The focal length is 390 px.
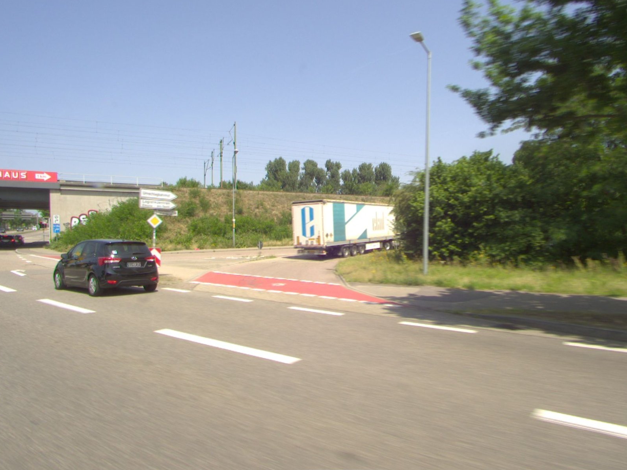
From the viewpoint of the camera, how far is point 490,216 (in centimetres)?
1716

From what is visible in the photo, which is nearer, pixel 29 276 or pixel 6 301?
pixel 6 301

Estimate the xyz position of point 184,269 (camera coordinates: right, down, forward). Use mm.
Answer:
(-6454, 1682, 19927)

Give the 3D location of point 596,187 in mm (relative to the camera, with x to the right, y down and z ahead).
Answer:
(10459, -1678, 13685)

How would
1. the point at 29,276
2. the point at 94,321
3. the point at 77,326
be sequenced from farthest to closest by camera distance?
the point at 29,276
the point at 94,321
the point at 77,326

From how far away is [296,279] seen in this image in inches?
658

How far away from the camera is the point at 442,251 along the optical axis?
17.8 metres

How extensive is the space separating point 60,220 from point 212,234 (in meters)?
17.6

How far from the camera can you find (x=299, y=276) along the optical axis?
1764 centimetres

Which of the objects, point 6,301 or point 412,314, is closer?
point 412,314

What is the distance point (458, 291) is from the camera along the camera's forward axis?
1179 centimetres

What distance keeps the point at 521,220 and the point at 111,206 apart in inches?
1684

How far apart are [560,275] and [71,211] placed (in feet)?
153

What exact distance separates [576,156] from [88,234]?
39836 millimetres

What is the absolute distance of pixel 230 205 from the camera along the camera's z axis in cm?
4546

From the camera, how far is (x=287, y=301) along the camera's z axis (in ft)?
34.7

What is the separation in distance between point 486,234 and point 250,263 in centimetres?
1344

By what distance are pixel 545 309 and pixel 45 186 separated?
4796cm

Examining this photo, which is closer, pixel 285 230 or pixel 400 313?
pixel 400 313

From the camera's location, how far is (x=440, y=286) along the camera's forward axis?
13.0m

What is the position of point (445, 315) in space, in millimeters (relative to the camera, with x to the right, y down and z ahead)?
(3029, 1773, 8661)

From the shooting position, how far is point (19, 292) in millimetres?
11998

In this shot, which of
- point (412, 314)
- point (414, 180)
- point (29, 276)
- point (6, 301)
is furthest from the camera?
point (414, 180)
